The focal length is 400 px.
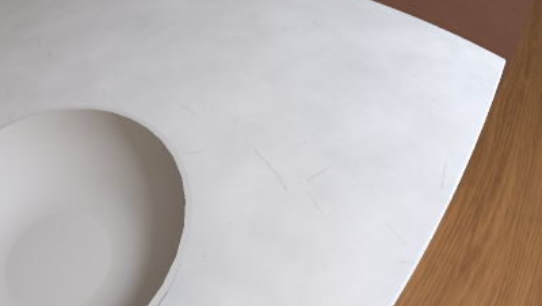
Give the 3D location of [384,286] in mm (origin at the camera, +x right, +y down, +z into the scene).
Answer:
(61, 68, 197)

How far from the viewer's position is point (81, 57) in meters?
0.339

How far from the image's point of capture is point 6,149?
0.210 meters

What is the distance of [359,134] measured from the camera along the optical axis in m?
0.274

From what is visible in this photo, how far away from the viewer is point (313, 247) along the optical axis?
0.211 metres

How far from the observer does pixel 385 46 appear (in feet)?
1.177

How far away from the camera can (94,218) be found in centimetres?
21.2

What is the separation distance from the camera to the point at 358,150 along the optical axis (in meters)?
0.263

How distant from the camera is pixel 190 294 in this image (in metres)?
0.188
